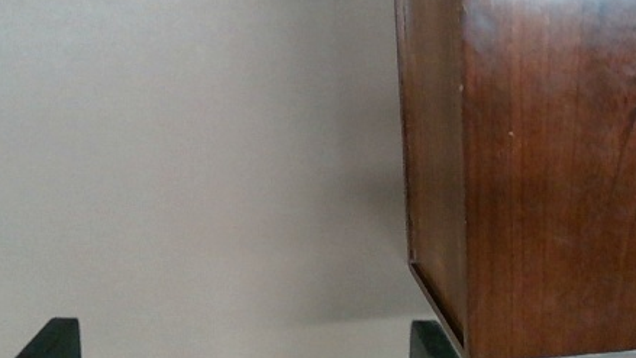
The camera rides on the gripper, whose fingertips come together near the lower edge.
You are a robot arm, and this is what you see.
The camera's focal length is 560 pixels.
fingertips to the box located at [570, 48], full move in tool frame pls 0.225 m to the right, 0.106 m up, 0.260 m forward
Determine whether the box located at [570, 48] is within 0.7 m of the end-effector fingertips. yes
